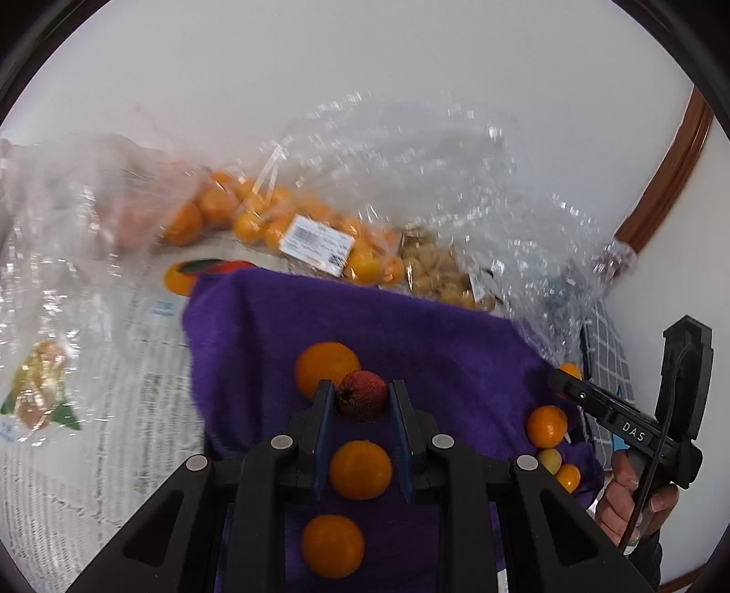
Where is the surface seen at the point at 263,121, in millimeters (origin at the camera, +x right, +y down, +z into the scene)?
(-107, -190, 246)

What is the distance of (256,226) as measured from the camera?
0.23m

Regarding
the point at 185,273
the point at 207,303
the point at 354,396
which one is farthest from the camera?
the point at 185,273

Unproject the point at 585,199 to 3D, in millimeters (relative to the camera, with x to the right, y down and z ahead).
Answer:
(408, -189, 382)

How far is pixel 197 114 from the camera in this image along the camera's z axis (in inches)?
8.57

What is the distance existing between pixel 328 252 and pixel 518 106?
0.32 metres

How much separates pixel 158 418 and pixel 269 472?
0.373 feet

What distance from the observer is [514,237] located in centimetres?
27.9

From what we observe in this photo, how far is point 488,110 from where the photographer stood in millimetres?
271

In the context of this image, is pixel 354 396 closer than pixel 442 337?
Yes

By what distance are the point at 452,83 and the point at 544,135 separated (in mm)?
165

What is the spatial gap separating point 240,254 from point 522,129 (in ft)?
1.25

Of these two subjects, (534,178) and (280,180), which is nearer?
(280,180)

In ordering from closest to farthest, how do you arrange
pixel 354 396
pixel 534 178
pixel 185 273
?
pixel 354 396 → pixel 185 273 → pixel 534 178

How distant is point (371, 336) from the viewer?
0.21m

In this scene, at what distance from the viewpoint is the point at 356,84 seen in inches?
9.33

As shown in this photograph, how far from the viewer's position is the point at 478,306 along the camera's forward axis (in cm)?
27.7

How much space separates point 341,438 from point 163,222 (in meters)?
0.20

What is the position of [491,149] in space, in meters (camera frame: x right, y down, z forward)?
(0.155, -0.184, 0.288)

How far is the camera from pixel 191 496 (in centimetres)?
4.8

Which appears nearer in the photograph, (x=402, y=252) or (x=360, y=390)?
(x=360, y=390)

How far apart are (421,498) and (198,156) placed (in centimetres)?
35.1

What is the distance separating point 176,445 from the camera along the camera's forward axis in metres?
0.12
